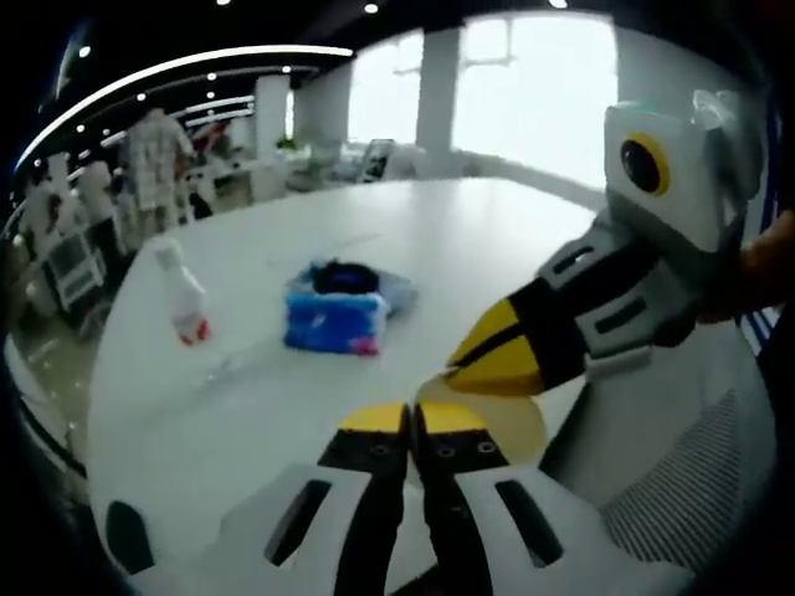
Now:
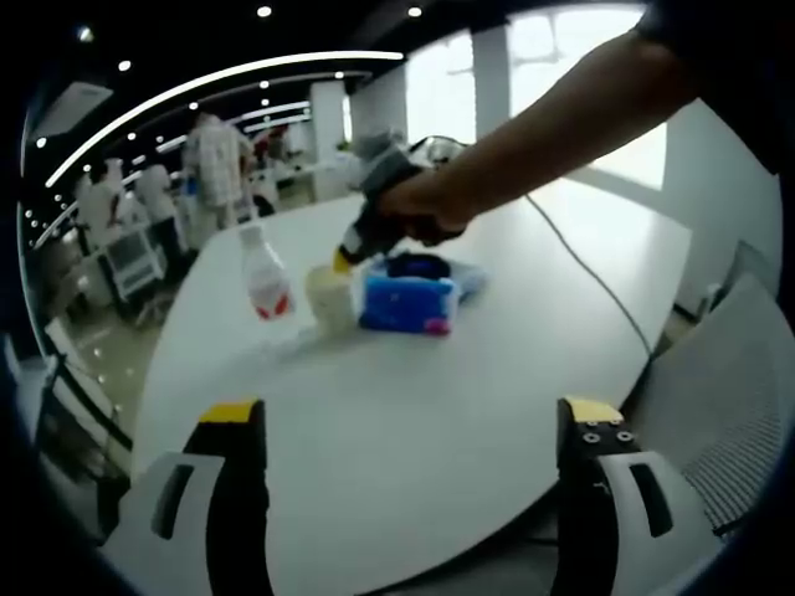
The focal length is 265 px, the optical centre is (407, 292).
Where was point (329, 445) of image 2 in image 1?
[265, 478]
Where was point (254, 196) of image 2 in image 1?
[190, 196]
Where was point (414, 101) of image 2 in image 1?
[358, 99]
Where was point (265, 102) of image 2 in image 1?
[210, 95]
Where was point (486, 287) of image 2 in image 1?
[417, 300]
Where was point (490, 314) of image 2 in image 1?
[420, 330]
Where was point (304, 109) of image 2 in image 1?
[249, 104]
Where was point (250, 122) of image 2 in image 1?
[194, 115]
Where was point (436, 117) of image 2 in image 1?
[378, 116]
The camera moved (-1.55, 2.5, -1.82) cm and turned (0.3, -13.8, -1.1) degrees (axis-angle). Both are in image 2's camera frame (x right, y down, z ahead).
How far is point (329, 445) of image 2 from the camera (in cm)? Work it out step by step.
Same point in image 1: (265, 478)
Lens distortion: too large to triangulate
Estimated depth: about 21.9 cm
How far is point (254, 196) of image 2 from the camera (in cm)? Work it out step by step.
Same point in image 1: (190, 196)
Lens distortion: too large to triangulate
Estimated depth: about 206.9 cm
